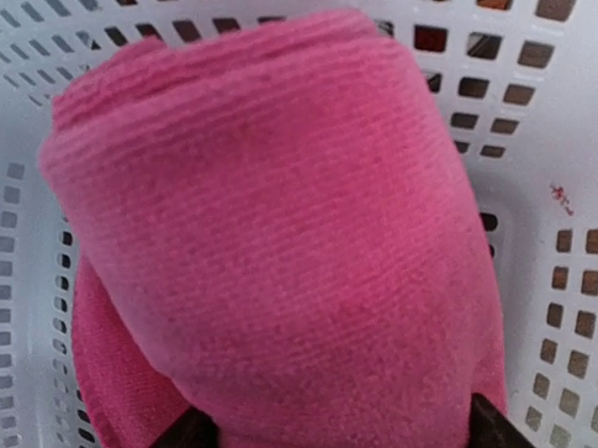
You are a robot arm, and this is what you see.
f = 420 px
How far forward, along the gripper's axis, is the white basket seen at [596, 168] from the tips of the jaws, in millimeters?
Around 18mm
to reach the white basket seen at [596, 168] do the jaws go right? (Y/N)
Y
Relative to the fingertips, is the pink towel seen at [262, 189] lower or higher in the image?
Higher
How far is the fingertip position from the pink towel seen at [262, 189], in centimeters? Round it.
Around 7cm
